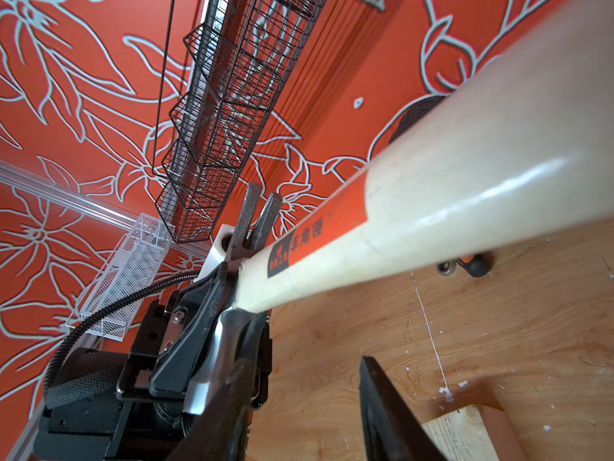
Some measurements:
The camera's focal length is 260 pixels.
I'd like the distance from the camera to pixel <398, 400>.
6.9 centimeters
Can you estimate how far pixel <398, 400> is from pixel <2, 178>?
96.0 centimeters
checking depth order, pixel <140, 62> or pixel <433, 262> nearer the camera?
pixel <433, 262>
